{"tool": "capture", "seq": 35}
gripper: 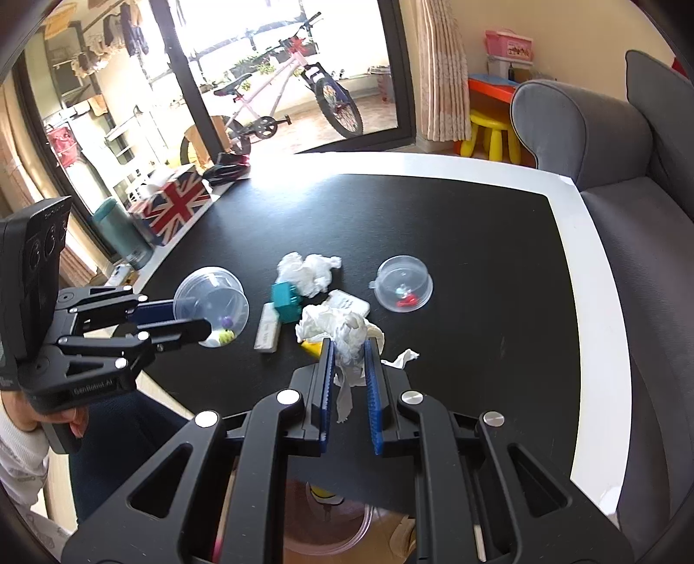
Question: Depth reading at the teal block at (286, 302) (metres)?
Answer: about 0.258 metres

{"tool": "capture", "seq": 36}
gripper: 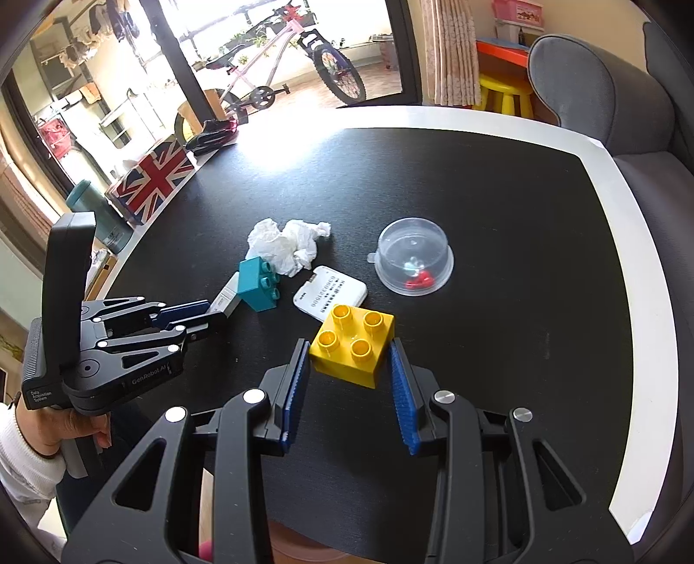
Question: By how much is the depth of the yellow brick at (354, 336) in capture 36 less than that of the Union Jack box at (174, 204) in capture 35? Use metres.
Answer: 0.333 metres

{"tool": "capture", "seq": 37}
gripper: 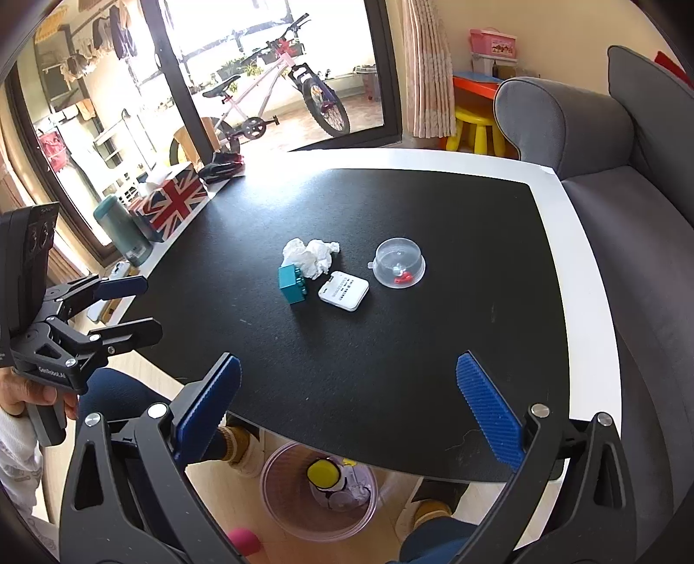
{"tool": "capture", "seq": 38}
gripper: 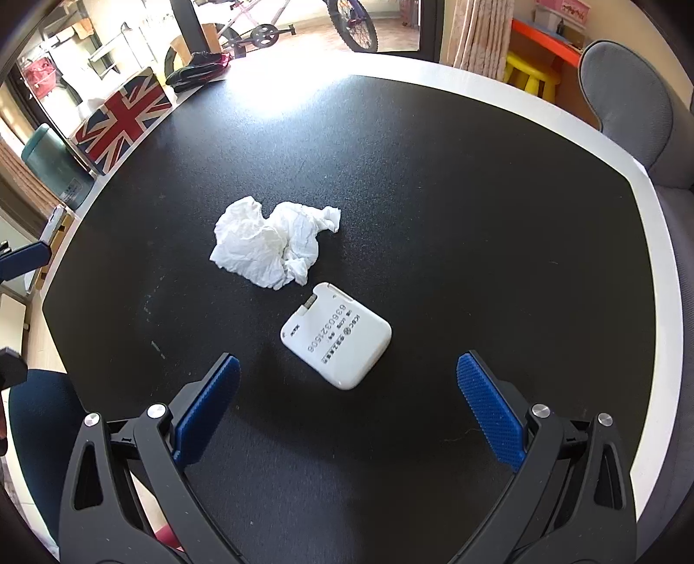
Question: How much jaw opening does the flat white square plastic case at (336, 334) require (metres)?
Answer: about 0.047 metres

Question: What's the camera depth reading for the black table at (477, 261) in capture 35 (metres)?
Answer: about 0.280 metres

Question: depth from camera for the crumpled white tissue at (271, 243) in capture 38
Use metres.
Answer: about 0.132 metres

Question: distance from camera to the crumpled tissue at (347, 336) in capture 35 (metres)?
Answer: about 0.110 metres

